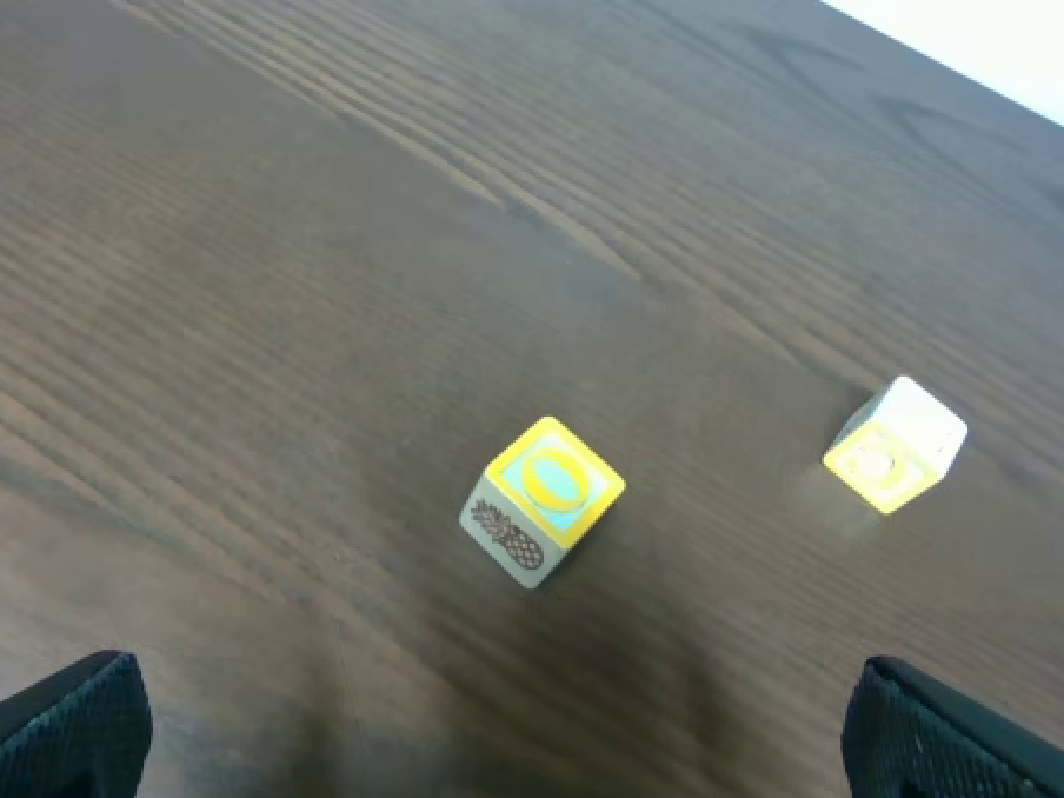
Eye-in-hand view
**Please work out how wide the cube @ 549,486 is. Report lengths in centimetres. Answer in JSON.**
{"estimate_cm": 4.0}

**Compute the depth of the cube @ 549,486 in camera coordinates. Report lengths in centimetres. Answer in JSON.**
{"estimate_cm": 19.7}

